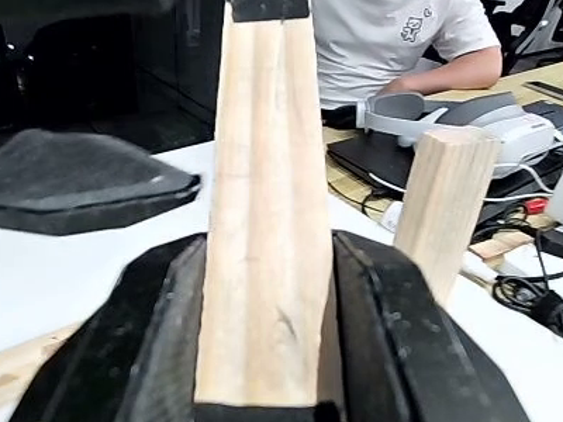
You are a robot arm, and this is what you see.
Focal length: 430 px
Comparing pixel (372,214) and pixel (168,190), the more distant object is pixel (372,214).
Straight-line distance, pixel (165,322) to the wooden crossbar located at (265,161): 5.4 cm.
Between pixel (394,51) and the wooden crossbar located at (265,161), the more distant from the lens is pixel (394,51).
Given pixel (252,291) and pixel (165,322), the farther one from the lens is pixel (252,291).
